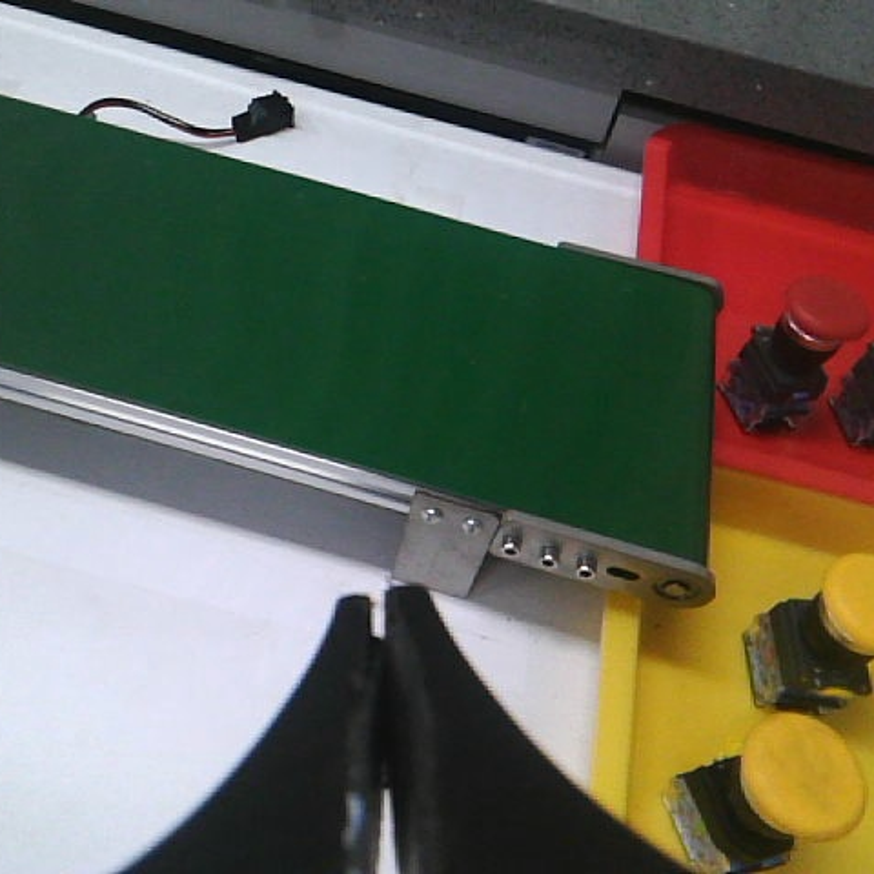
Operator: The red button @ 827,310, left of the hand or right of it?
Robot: For the red button @ 827,310, it's right.
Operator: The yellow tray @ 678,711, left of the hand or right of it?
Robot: For the yellow tray @ 678,711, it's right.
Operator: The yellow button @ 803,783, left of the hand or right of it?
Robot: For the yellow button @ 803,783, it's right.
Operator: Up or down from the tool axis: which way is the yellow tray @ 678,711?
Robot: It's down.
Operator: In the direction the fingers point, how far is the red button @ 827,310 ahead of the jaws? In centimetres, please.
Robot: Close to 28.7 cm.
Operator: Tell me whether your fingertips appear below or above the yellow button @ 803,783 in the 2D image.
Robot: The fingertips appear above the yellow button @ 803,783 in the 2D image.
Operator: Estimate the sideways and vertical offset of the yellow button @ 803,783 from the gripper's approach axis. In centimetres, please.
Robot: It's 12.9 cm right and 13.1 cm down.
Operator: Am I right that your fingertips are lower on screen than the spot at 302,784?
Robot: No.
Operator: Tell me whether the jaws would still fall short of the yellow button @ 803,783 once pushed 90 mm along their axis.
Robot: Yes.
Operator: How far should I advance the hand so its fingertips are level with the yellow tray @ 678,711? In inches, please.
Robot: Something like 7.8 in.
